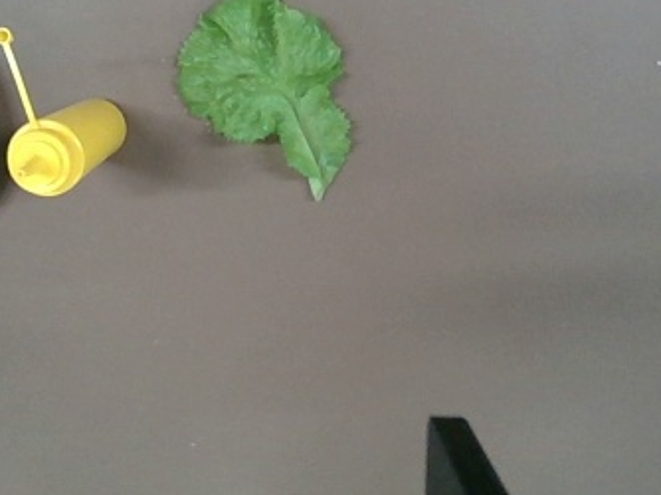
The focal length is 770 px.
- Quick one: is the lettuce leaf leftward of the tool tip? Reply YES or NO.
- NO.
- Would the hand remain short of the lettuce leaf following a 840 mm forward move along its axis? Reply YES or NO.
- NO.
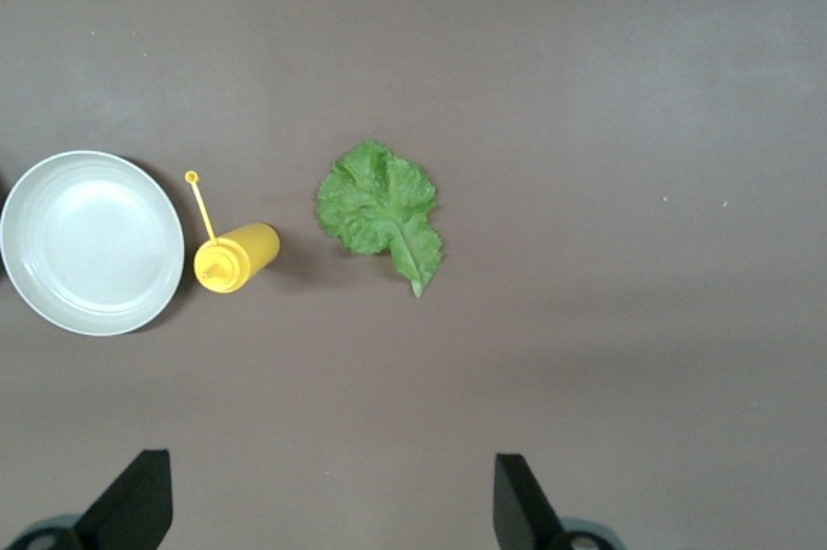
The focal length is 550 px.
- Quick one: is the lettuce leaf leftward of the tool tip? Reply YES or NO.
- NO.
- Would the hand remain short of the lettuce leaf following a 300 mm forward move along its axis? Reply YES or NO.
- YES.
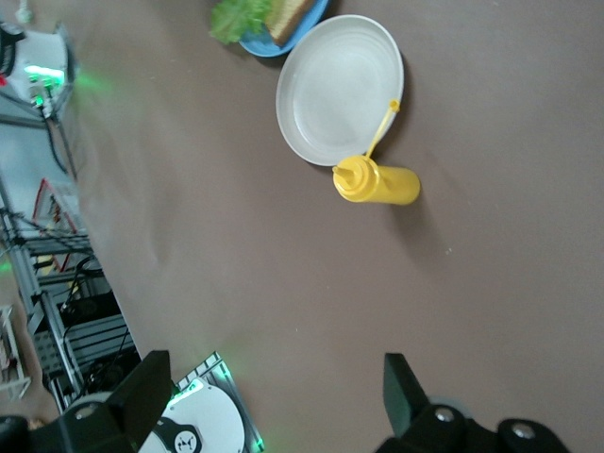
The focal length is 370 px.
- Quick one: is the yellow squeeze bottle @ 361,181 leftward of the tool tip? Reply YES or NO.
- NO.
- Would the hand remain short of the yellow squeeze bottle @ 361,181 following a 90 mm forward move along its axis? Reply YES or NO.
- YES.
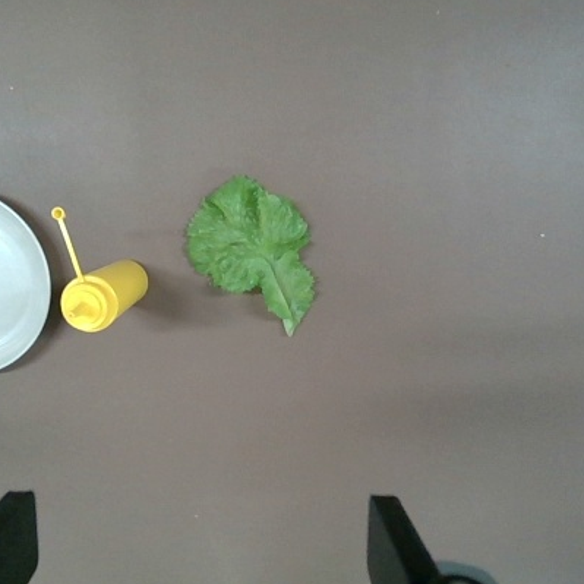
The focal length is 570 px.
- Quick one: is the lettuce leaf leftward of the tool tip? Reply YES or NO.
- NO.
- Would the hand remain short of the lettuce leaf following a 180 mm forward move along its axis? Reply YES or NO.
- YES.
